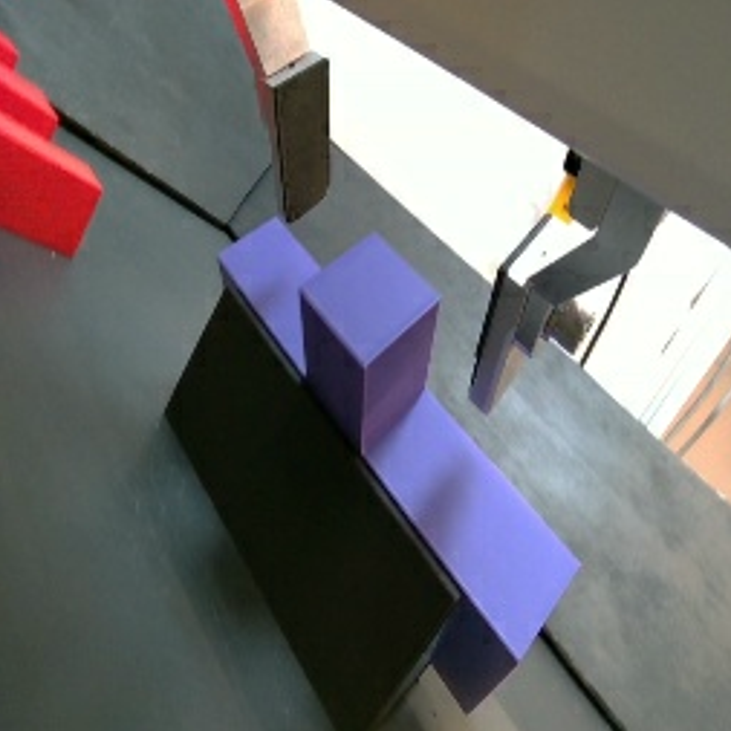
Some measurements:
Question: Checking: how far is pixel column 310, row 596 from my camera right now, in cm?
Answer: 14.2 cm.

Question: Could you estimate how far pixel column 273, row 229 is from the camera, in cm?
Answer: Approximately 19.6 cm.

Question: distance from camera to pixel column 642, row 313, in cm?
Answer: 51.5 cm, roughly.

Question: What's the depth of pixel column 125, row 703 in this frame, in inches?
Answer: It's roughly 3.8 in from the lens.

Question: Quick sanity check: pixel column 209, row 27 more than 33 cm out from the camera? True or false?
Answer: true

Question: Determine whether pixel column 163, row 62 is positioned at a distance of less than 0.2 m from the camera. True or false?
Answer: false

